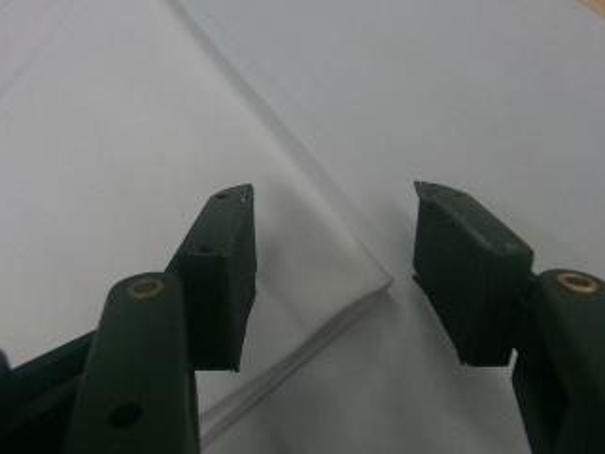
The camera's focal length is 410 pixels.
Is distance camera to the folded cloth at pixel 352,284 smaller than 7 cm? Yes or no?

No.

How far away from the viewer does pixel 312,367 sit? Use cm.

It's 10.9 cm away.

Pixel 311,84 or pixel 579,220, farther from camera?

I'd go with pixel 311,84.

